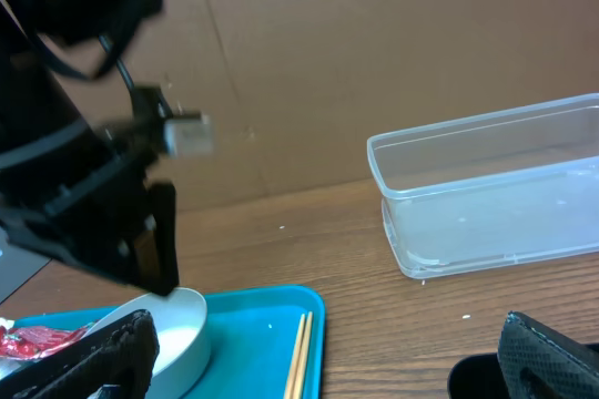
Query: which way to nudge the arm for the chopstick located at (298,364), left or right
Tell me briefly.
Result: Confirmed: left.
Query: Compute the distance along the gripper's forward axis from the finger tips to the white bowl located at (178,310). (in m) Tell me briefly.
Result: 0.209 m more.
Query: How much more forward travel do the fingers need to be level with the chopstick located at (298,364) in m? Tell me briefly.
Result: 0.145 m from the fingertips.
Query: For the hand to aim right at the chopstick located at (298,364), up or down according to its camera? Tell me briefly.
Result: Should be down.
Query: Must the jaws be moved left so they line up with the white bowl located at (178,310)?
Result: Yes.
